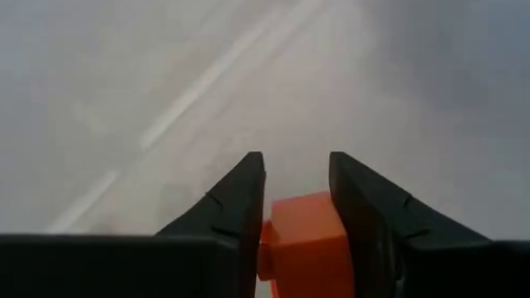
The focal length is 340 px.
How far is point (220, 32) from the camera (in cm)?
24.1
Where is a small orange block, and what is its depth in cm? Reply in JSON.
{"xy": [304, 240], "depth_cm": 8.0}
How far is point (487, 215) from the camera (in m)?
0.23
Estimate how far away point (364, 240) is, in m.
0.07
